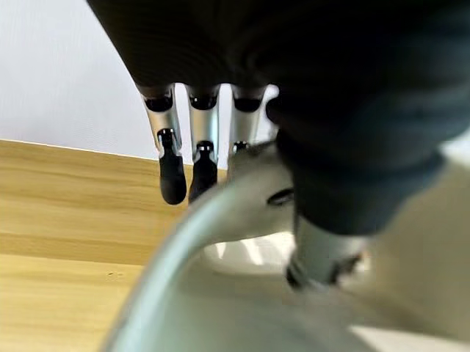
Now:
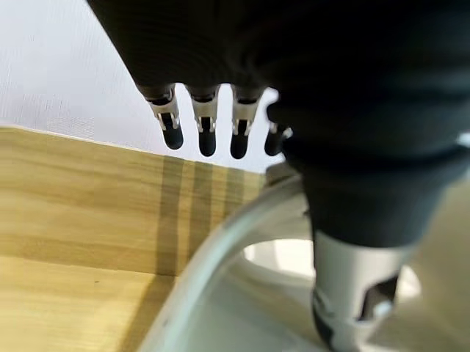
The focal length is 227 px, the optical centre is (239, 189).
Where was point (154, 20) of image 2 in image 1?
on the gripper
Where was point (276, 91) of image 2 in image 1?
on the gripper
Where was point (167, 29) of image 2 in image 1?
on the gripper
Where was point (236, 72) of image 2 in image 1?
on the gripper
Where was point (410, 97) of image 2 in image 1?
on the gripper
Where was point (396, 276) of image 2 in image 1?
on the gripper
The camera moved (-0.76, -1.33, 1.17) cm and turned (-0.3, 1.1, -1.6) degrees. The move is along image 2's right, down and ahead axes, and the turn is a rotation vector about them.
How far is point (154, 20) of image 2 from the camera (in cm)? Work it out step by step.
In image 1: it moves with the camera, so can't triangulate
Depth ≈ 5.6 cm
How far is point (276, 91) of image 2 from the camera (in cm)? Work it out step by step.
In image 1: it moves with the camera, so can't triangulate
Depth ≈ 6.0 cm
